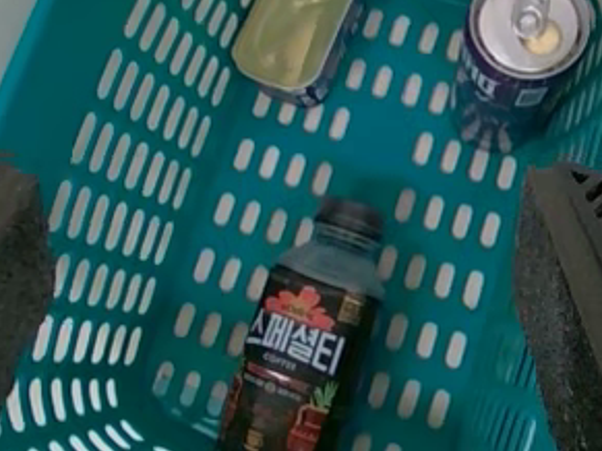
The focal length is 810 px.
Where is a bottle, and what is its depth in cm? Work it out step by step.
Position in the image: (301, 361)
Endpoints: (247, 332), (359, 368)
Size in pixels = sqrt((359 - 247)^2 + (368 - 332)^2) = 118 px
Actual size ≈ 6.3 cm
Distance = focal length * actual size / size in pixels = 810 * 6.3 / 118 = 43.2 cm
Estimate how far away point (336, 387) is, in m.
0.419
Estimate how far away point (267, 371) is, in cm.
42.1
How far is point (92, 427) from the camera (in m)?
0.429
